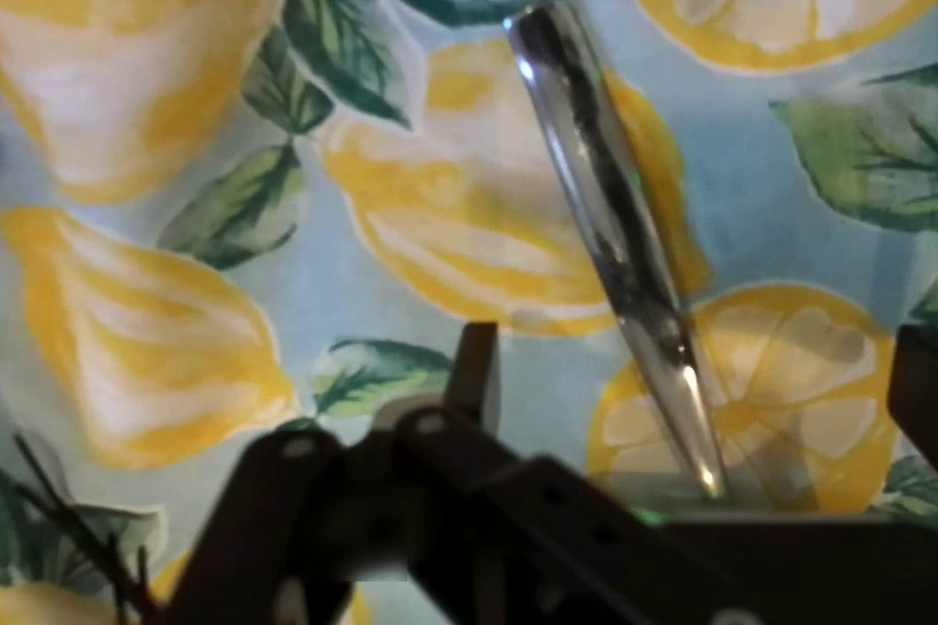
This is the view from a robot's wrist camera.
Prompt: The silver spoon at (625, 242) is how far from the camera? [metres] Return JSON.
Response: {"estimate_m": 0.164}

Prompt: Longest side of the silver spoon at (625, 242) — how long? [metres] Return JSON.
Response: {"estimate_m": 0.126}

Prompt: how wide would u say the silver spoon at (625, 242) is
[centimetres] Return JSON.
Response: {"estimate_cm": 1.6}

